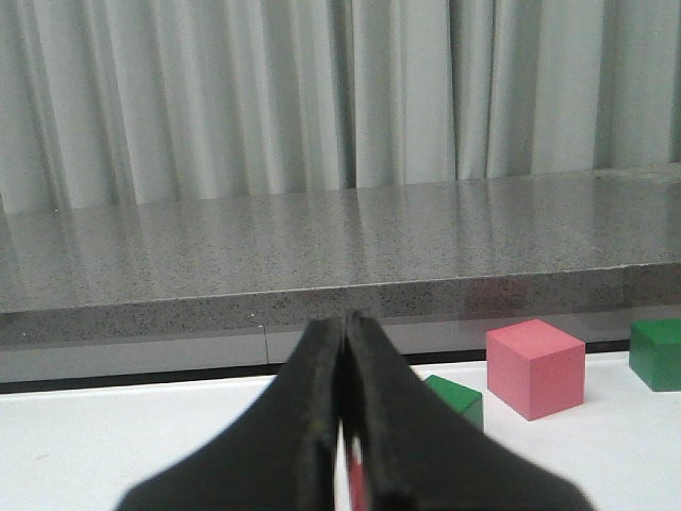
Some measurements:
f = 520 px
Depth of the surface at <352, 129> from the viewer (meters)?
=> 1.152 meters
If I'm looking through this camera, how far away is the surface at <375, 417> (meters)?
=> 0.077 meters
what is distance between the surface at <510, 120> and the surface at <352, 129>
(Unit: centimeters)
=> 34.0 centimeters
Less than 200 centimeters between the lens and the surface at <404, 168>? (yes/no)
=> Yes
